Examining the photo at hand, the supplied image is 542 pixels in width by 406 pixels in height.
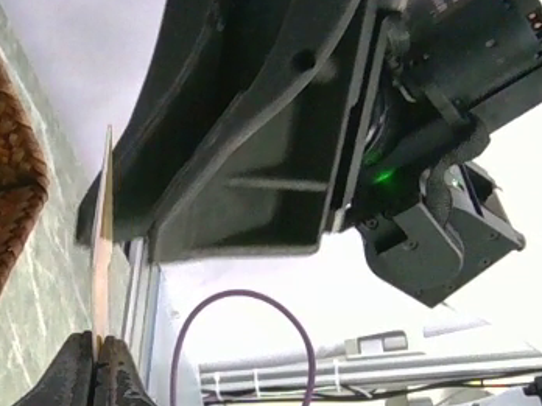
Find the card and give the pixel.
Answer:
[100, 241]

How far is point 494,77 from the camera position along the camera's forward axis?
1.019 ft

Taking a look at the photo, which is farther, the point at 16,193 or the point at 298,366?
the point at 298,366

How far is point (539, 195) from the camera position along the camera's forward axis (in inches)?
28.36

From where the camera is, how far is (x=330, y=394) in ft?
3.092

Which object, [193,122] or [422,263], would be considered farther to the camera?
[422,263]

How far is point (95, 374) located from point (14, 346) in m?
0.353

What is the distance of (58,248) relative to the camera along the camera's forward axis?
1.723ft

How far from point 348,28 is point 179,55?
0.055m

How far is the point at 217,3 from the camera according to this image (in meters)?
0.241

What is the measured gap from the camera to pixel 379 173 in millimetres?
344

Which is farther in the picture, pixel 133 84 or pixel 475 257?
pixel 133 84

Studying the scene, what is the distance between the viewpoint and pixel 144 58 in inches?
23.51

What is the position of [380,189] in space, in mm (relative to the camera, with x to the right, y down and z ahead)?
(50, -6, 343)

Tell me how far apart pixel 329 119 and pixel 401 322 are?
73.7 centimetres

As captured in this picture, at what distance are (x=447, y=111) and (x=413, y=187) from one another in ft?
0.124

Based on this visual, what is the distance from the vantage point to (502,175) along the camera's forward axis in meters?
0.700

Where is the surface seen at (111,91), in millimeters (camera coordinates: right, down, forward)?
(-147, -103, 614)
